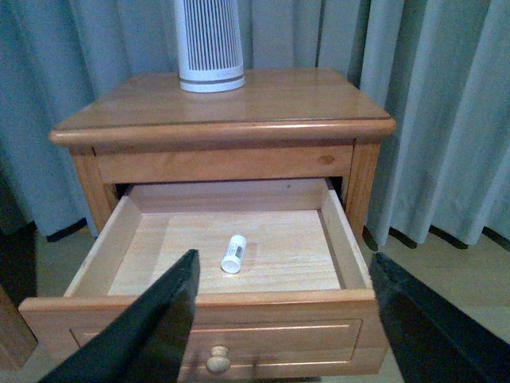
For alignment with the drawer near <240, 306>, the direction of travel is left.
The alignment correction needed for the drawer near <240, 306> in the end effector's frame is 0.9 in to the left and 6.8 in down.
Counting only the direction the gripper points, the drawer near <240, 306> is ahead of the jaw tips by 5.2 in.
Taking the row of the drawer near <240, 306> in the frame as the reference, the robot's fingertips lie above it.
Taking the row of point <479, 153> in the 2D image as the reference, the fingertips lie below it.
